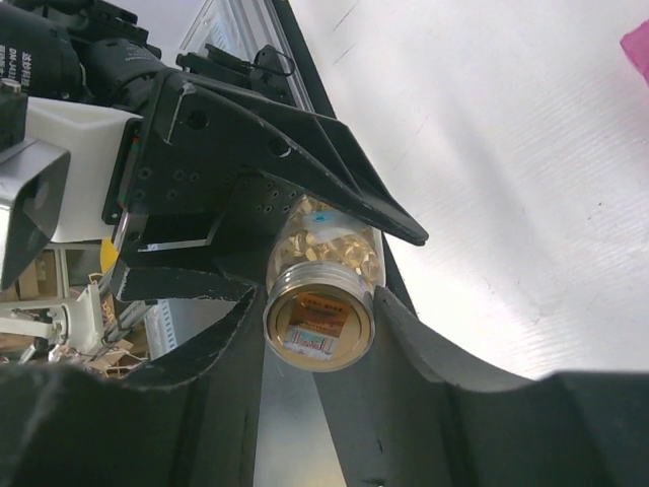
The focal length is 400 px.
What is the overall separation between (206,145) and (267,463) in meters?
0.528

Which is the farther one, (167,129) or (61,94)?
(61,94)

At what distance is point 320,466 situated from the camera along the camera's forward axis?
48.0 centimetres

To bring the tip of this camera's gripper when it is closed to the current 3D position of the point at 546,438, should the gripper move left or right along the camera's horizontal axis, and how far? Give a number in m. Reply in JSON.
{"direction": "right", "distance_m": 0.021}

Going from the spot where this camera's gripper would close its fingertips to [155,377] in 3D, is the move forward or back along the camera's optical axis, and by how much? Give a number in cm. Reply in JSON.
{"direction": "back", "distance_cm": 8.2}

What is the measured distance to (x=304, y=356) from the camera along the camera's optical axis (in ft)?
0.467

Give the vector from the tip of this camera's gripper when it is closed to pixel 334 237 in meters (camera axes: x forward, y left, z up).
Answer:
(0.009, -0.005, 0.022)

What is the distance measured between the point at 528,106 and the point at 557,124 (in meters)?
0.029

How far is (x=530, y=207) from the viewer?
1.069 ft

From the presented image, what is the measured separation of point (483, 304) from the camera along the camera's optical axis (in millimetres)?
351

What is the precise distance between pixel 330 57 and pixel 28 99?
41.6 cm

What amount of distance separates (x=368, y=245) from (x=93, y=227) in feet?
0.386

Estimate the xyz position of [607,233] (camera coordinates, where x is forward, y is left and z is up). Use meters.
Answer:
(0.289, -0.209, 0.011)

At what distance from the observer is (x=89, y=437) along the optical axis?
36mm

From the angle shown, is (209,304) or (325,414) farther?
(209,304)

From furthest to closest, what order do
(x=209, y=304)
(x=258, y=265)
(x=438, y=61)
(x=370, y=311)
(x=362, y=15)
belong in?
(x=209, y=304) > (x=362, y=15) > (x=438, y=61) > (x=258, y=265) > (x=370, y=311)

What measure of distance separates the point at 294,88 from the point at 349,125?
0.347 ft

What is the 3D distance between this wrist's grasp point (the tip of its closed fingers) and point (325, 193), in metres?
0.045

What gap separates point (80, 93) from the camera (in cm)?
19.0

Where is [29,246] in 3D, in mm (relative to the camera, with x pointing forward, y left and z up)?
(135, 102, 1)

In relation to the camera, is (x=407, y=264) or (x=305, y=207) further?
(x=407, y=264)

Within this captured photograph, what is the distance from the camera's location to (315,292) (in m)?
0.132

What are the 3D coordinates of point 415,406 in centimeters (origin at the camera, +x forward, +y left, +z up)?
(7.0, -1.6, -2.8)

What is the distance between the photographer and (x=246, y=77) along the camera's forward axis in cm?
47.2

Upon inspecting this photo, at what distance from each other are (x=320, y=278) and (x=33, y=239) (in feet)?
0.331

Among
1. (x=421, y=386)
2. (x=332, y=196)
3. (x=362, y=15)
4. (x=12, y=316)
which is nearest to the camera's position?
(x=421, y=386)

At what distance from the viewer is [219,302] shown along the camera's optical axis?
0.631 metres
